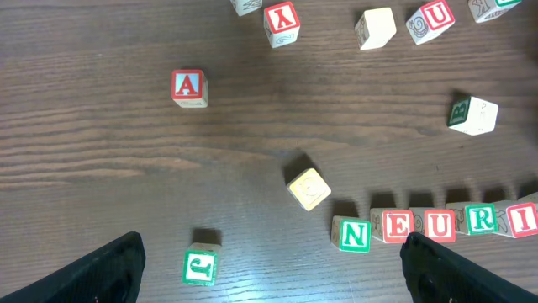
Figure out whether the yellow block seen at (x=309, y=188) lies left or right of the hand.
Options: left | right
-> right
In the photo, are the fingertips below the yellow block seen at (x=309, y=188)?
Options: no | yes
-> yes
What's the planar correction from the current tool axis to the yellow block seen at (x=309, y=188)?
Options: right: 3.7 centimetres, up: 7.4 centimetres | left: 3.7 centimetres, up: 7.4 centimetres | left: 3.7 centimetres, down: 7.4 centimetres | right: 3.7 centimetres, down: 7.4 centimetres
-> right: 3.7 centimetres, down: 7.4 centimetres
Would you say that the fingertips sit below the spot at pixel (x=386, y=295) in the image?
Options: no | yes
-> no
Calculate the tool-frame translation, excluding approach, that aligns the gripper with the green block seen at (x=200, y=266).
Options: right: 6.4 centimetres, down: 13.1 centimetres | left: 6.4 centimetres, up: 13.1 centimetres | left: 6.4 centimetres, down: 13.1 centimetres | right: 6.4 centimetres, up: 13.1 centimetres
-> left: 6.4 centimetres, down: 13.1 centimetres
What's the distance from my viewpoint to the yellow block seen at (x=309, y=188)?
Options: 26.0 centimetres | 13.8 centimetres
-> 26.0 centimetres
